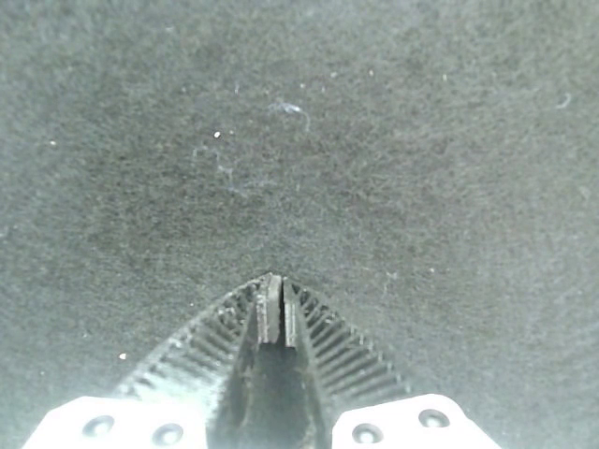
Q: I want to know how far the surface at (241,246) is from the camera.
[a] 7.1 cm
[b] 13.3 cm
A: b
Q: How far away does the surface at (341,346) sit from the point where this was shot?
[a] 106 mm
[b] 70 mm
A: a
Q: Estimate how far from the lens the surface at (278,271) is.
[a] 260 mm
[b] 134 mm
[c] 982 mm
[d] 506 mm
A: b
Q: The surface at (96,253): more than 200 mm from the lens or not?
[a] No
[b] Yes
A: a
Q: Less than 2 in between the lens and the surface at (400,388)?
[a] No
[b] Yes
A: a
